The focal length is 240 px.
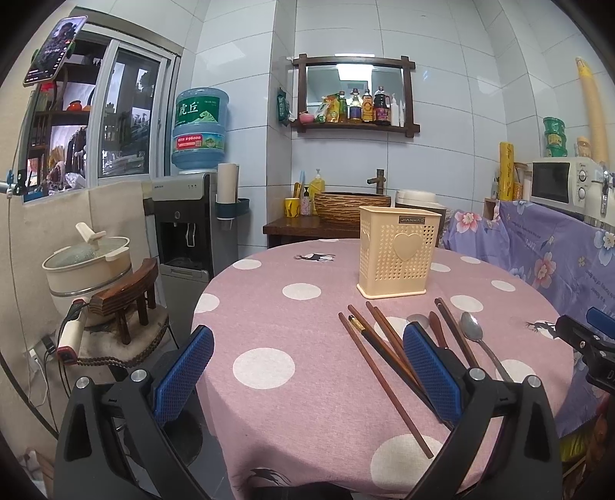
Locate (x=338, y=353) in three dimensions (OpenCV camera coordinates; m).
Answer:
(0.036, 0.115, 0.268)

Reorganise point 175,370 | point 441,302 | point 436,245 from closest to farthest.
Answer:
point 175,370 → point 441,302 → point 436,245

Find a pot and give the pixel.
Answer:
(88, 262)

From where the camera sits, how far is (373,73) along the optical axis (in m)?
1.11

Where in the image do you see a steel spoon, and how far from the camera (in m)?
(477, 335), 0.263 m

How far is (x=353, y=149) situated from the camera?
1296mm

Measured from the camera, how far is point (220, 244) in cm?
101.4

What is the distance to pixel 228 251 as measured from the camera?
108.7cm

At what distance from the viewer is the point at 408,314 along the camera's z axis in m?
0.35

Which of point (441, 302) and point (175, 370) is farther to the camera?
point (441, 302)

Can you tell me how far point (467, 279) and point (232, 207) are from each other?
0.86 m

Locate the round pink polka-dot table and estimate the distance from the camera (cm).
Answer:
[292, 342], 28.8 cm

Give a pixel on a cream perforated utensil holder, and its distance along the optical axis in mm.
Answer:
(398,254), 380 mm

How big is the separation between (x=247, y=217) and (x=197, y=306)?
0.83 meters

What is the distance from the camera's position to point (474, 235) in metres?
0.83

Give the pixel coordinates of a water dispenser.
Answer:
(192, 215)

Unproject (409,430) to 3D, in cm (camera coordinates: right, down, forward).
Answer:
(9.0, 15.3, 15.4)

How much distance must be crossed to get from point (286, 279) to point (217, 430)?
0.35 meters

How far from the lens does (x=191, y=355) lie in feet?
0.27

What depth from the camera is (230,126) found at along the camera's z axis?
1.00m

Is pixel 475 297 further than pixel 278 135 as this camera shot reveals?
No

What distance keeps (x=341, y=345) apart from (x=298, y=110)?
1416 millimetres
